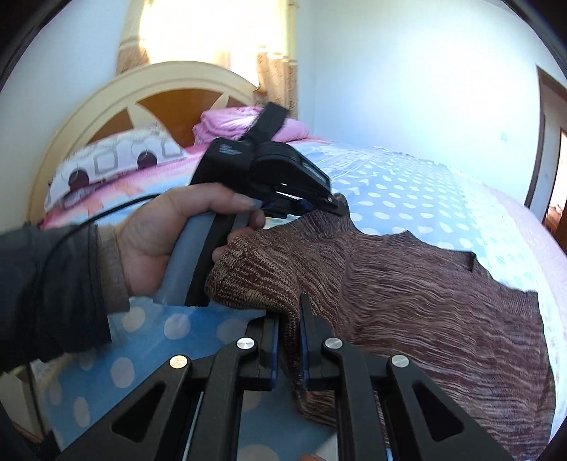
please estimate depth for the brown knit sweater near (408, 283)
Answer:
The camera is 7.3 inches from the brown knit sweater near (408, 283).
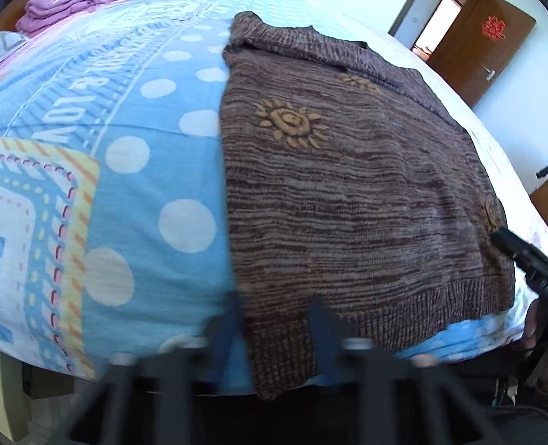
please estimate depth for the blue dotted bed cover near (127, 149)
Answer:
The camera is 4.8 inches from the blue dotted bed cover near (127, 149).
